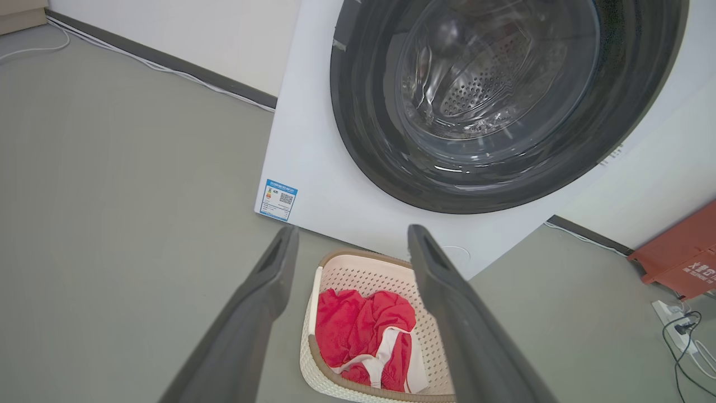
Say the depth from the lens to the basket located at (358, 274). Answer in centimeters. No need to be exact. around 56 cm
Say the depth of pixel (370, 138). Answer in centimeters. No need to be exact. around 47 cm
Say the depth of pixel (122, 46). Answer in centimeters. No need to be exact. around 97 cm
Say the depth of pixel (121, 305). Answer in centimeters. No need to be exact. around 43 cm
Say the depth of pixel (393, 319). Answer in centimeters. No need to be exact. around 51 cm
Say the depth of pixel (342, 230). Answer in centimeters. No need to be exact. around 66 cm
